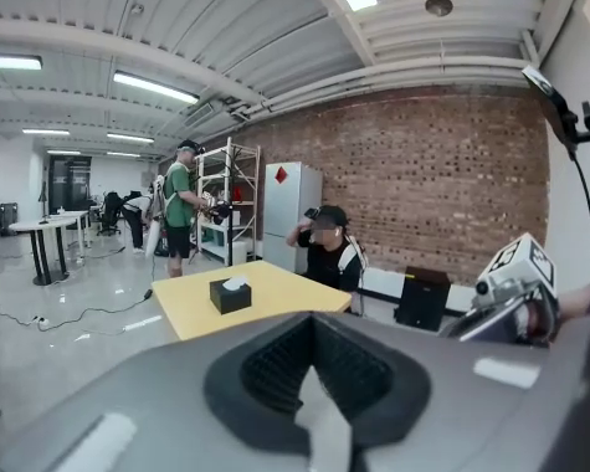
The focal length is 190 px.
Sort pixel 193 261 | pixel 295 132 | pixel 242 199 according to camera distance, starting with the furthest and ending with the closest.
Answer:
pixel 242 199, pixel 193 261, pixel 295 132

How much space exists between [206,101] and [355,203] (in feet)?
10.56

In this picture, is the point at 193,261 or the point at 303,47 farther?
the point at 193,261

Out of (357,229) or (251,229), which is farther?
(251,229)

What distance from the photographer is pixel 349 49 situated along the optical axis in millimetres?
1482

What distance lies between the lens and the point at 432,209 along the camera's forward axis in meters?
1.64

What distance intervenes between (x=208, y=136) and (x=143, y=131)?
84.60 inches

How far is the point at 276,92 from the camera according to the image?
2.58m

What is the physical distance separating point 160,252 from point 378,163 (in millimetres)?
3743

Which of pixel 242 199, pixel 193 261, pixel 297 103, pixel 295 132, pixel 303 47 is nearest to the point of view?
pixel 303 47

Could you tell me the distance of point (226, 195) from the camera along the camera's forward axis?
8.674ft

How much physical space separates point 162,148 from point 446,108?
7.65 meters

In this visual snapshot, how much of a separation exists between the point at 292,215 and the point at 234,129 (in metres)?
2.57

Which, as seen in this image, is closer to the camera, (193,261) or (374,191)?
(374,191)

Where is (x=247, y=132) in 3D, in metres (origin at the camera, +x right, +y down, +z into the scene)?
(-0.919, -1.955, 3.204)

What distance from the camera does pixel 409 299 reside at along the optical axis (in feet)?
4.96

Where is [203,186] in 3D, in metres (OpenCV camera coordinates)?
(-1.770, -0.916, 3.334)

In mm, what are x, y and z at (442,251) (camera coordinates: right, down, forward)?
(1525, 188, 1630)

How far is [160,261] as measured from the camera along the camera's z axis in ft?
9.22

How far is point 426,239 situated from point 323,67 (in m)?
2.48

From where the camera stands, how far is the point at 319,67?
6.195 ft

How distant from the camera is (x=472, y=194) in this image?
137.1 centimetres

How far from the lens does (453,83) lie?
48.11 inches
